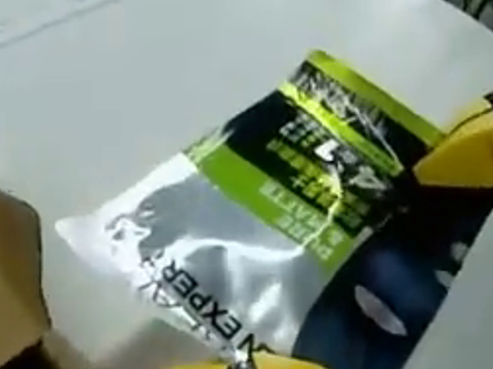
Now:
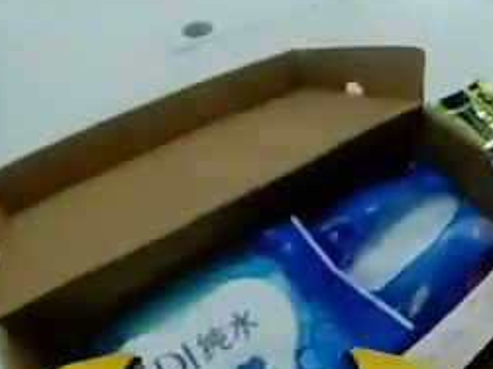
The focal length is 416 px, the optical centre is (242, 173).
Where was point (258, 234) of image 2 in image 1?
out of view
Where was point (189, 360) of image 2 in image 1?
out of view
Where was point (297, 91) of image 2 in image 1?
out of view
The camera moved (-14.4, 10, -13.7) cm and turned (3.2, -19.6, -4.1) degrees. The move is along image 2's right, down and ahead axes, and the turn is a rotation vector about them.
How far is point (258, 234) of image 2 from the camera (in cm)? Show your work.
Match in image 1: out of view, so can't triangulate
Depth by eye ≈ 23.5 cm
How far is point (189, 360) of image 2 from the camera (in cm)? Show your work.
Match in image 1: out of view, so can't triangulate
Depth by eye ≈ 20.2 cm
